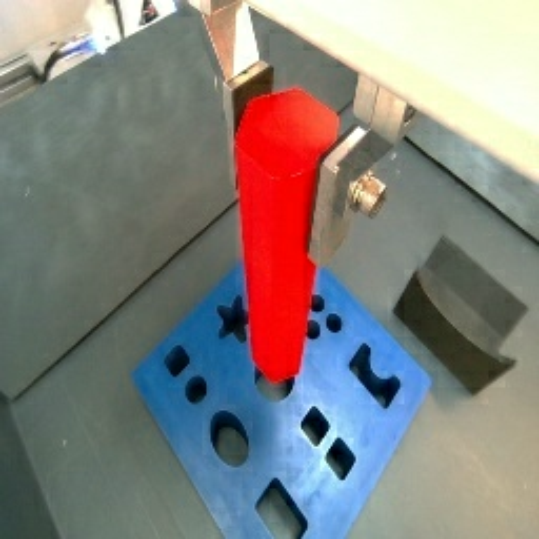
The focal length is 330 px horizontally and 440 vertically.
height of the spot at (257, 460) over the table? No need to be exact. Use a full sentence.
The spot at (257, 460) is 2 in above the table.

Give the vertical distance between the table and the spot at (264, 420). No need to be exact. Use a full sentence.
Measured up from the table, the spot at (264, 420) is at 2 in.

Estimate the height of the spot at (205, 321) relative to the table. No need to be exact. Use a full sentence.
Relative to the table, the height of the spot at (205, 321) is 2 in.

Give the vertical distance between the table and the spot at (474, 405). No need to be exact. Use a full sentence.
Relative to the table, the height of the spot at (474, 405) is 0 in.

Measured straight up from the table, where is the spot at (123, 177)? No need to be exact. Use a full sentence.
The spot at (123, 177) is 3 in above the table.

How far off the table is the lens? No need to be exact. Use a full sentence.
The camera is 15 in above the table.

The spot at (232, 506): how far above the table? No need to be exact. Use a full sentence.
Measured up from the table, the spot at (232, 506) is at 2 in.

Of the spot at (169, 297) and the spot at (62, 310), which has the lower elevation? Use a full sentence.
Of the spot at (169, 297) and the spot at (62, 310), the spot at (169, 297) is lower.

